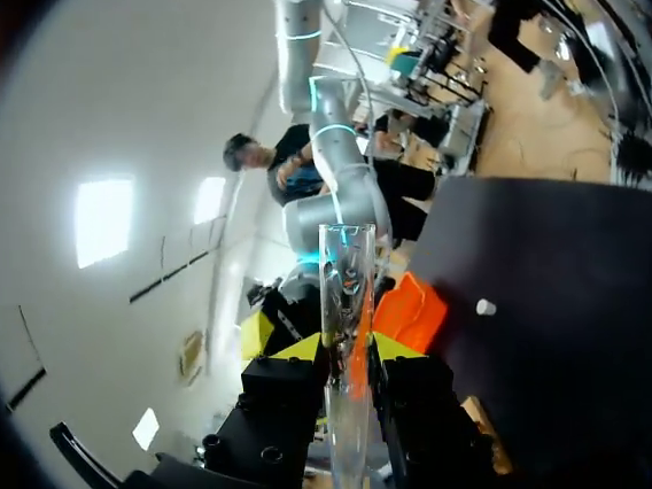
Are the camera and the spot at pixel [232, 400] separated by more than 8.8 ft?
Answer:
yes
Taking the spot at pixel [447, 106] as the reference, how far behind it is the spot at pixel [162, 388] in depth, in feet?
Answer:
2.3 ft, approximately.
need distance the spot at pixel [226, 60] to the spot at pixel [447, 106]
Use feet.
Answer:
That's roughly 7.7 ft.
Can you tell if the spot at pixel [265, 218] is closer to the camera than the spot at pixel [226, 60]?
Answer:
no
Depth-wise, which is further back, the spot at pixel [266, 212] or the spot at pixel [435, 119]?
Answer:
It's the spot at pixel [266, 212].
